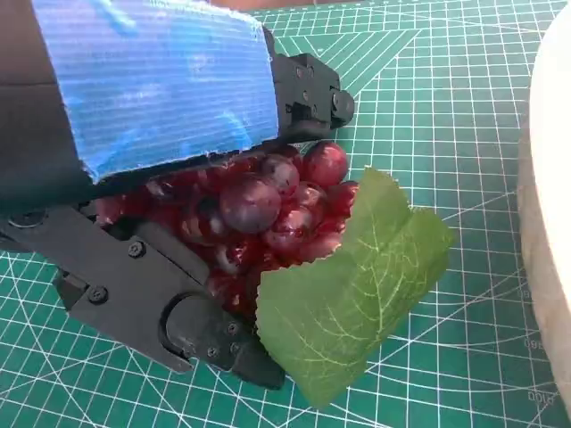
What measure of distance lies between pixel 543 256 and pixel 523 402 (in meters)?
0.054

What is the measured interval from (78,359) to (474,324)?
15.3 cm

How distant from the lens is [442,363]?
0.118 m

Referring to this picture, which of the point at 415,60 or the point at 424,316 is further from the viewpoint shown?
the point at 415,60

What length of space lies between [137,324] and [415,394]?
3.58 inches

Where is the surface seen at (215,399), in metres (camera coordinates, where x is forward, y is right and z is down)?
(0.123, -0.024, 0.065)

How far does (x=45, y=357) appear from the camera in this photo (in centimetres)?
14.4

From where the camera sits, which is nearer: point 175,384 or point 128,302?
point 128,302

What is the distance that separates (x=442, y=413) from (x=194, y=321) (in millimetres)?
85

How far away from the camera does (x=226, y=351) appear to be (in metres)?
0.087

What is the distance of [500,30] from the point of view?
0.216 metres

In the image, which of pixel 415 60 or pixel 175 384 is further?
pixel 415 60

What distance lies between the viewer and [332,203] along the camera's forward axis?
0.430 ft

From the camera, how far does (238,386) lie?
124 millimetres

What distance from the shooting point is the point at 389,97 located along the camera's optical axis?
196 millimetres

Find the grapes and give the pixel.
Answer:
(260, 209)

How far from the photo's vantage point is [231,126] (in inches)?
2.89

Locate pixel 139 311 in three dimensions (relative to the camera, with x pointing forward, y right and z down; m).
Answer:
(0.076, -0.032, 0.021)
